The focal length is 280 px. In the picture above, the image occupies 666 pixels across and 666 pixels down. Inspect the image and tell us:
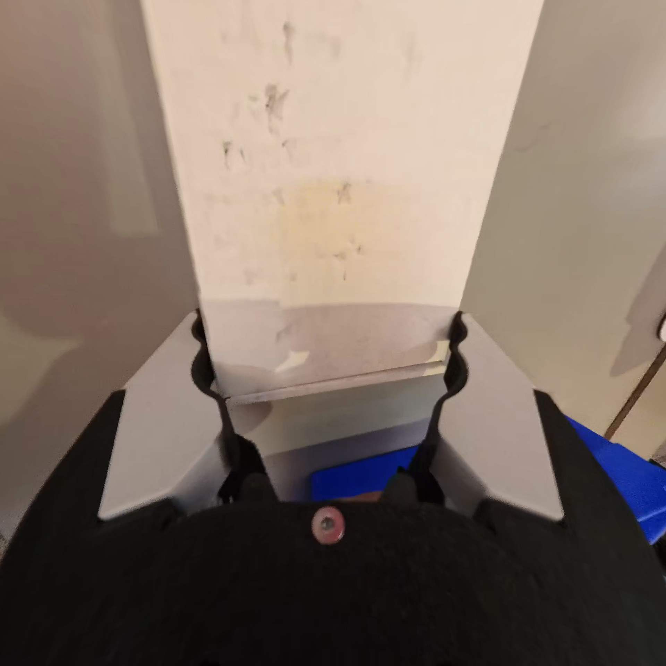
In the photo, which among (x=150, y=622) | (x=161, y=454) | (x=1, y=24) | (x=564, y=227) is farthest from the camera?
(x=564, y=227)

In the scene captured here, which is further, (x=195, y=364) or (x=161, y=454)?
(x=195, y=364)

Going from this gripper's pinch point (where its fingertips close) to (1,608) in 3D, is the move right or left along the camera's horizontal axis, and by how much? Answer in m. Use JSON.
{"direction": "left", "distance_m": 0.051}

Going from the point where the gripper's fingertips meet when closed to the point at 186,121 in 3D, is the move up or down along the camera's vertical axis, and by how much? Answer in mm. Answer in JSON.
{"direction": "up", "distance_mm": 37}

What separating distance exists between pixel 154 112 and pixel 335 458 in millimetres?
234

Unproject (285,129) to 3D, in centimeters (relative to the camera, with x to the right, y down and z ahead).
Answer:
(-1.3, -5.5, 7.5)

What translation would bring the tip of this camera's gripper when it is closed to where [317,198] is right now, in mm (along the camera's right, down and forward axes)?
(-4, -26, -67)

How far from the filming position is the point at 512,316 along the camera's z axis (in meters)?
0.212

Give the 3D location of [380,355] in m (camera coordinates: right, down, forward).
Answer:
(0.020, 0.010, 0.120)

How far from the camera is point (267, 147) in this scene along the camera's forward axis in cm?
7.6

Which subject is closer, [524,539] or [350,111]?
[524,539]

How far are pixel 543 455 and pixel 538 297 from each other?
18.8 cm

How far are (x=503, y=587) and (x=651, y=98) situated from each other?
26.4cm

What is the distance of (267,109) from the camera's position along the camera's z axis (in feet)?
0.238

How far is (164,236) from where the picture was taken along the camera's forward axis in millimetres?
124

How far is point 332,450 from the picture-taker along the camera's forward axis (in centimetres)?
22.3

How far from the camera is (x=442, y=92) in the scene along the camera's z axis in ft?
0.265

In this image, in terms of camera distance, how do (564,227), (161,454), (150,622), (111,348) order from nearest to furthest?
1. (150,622)
2. (161,454)
3. (111,348)
4. (564,227)

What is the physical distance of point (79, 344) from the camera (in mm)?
134

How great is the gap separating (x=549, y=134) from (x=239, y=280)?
0.187 meters

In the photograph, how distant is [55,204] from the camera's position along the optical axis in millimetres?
109

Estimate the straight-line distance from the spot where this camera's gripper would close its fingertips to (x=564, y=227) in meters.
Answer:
0.169

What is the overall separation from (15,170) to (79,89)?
3.8 cm

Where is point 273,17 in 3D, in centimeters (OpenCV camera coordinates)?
(-1.4, -7.3, 6.5)

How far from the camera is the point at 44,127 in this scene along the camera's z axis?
9.9 centimetres

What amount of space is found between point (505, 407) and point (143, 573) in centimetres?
8.6

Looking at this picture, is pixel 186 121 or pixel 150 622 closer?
pixel 150 622
